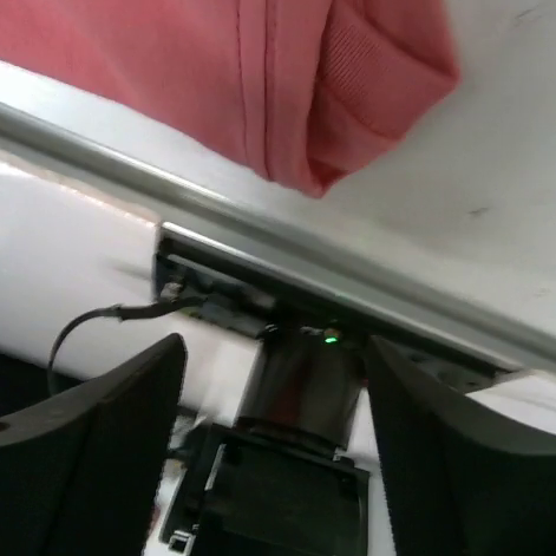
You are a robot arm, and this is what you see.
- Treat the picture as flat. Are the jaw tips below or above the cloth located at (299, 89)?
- The jaw tips appear below the cloth located at (299, 89) in the picture.
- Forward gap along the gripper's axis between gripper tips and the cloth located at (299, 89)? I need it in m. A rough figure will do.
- Ignoring sideways offset, the cloth located at (299, 89) is ahead of the fingertips along the tool axis by 0.03 m.
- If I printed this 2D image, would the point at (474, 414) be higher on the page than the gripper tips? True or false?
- False.
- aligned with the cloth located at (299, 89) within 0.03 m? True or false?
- false
